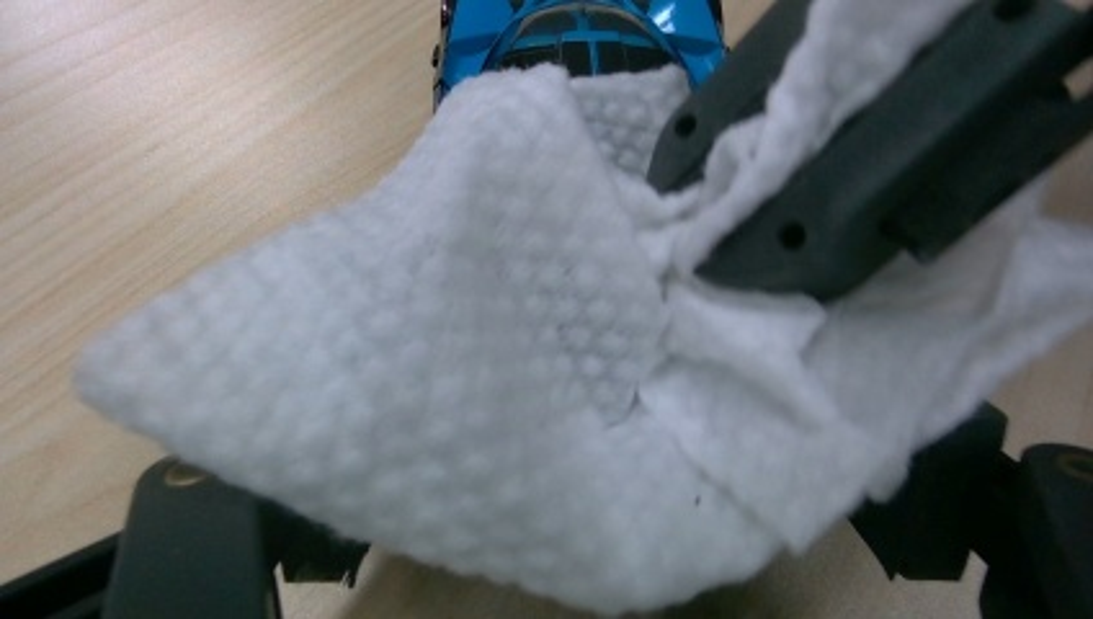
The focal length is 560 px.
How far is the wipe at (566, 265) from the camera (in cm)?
6.4
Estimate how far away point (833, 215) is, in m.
0.058
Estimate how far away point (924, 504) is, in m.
0.063
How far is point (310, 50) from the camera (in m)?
0.161
